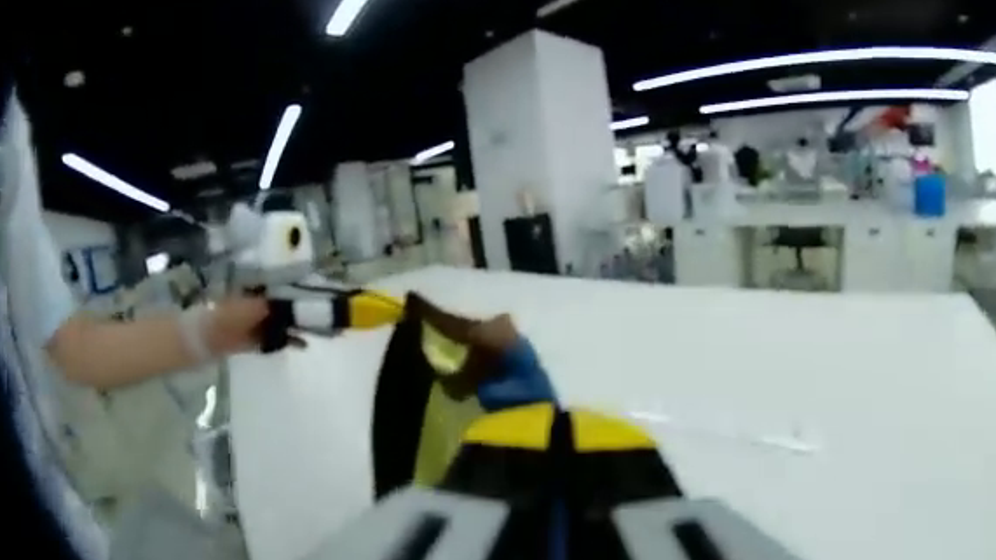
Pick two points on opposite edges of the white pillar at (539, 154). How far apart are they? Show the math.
Physical size ≈ 138.5 cm
Endpoints: (471, 162), (612, 147)
Size in the image = √((612 − 471)² + (162 − 147)²) = 142 px
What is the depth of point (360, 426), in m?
0.515
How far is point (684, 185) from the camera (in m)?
2.456
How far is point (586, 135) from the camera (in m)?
3.294
